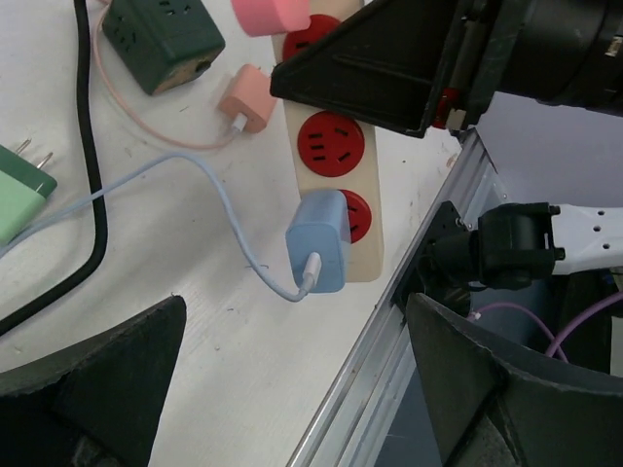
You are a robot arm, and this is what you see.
Input: From the camera's viewpoint, would 'go left of the light green plug at pixel [26, 187]' be a good hint for finding the light blue plug at pixel [318, 229]?
Output: no
Input: Tap the dark green adapter cube at pixel [167, 41] on its side farthest from the light green plug at pixel [26, 187]. Does it scoot right or left as the camera sees it?
Output: left
Input: Which side of the light blue plug at pixel [318, 229], right or left from the camera's view, is nearer to the dark green adapter cube at pixel [167, 41] for a hand to reach in?
Output: left
Input: Pulled directly away from the camera, would the light green plug at pixel [26, 187] lead the way ahead of the pink adapter at pixel [260, 17]?
Output: yes
Input: Raising the minimum range of a depth filter until one of the pink adapter at pixel [260, 17] or the light green plug at pixel [26, 187] is dropped, which goes first?
Output: the pink adapter
